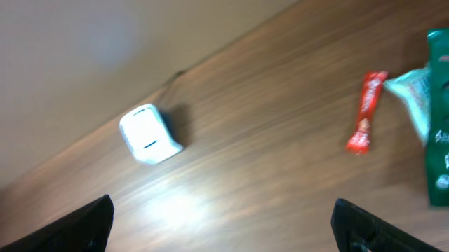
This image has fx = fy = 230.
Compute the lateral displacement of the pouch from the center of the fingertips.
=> For the pouch: 330 mm to the right.
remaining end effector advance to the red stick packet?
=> Around 309 mm forward.
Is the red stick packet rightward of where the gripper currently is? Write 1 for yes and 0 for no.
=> 1
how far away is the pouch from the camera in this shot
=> Roughly 347 mm.
